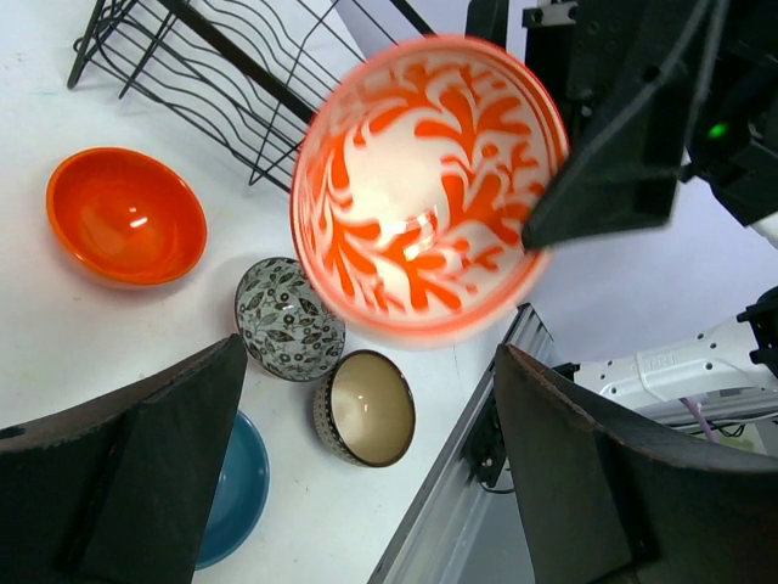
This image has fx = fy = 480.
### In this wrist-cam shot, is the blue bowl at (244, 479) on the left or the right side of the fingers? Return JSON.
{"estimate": "left"}

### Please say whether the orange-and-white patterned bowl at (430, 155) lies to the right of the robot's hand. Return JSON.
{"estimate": true}

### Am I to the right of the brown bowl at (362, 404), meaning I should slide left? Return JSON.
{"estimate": true}

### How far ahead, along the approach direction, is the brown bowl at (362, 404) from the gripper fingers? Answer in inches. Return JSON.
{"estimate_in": 5.9}

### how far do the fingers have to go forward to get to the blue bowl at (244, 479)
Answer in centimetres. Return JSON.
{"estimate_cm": 4.4}

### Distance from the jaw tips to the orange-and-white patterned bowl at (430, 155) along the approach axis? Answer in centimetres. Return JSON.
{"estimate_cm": 9.8}

